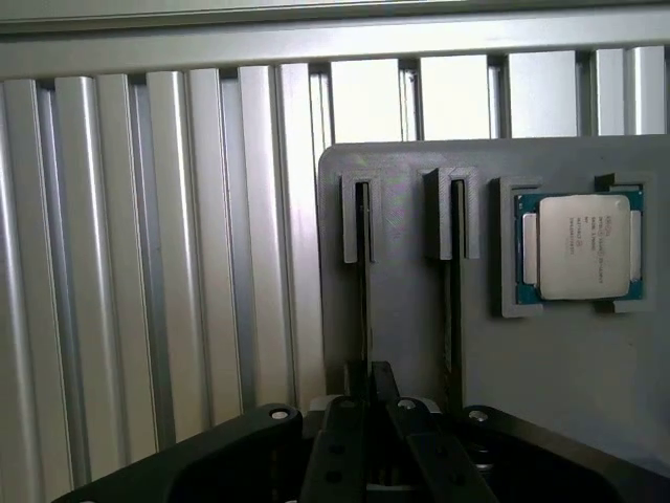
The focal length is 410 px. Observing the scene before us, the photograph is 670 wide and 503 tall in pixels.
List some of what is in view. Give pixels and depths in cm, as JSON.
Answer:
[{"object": "ram", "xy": [363, 275], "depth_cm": 16.7}, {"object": "grey holder", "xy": [408, 315], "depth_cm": 17.6}, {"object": "processor chip", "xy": [581, 246], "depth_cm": 16.1}]

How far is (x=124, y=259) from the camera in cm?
18.3

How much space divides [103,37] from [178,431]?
17.7 centimetres

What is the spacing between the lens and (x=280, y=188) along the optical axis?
182 millimetres

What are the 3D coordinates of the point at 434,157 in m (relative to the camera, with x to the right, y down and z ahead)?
(0.042, -0.041, 0.173)

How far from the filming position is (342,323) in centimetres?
17.9

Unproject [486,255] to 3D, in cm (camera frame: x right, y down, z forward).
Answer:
(6.5, -0.1, 17.4)

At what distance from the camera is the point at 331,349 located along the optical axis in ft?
0.594

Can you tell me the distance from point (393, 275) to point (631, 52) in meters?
0.144

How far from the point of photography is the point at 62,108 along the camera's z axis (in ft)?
0.587

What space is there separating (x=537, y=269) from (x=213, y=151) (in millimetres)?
145

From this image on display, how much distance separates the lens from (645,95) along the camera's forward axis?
0.180 m

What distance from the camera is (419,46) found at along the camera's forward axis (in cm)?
17.8

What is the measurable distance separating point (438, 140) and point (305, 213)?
0.064 metres

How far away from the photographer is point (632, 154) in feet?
0.570
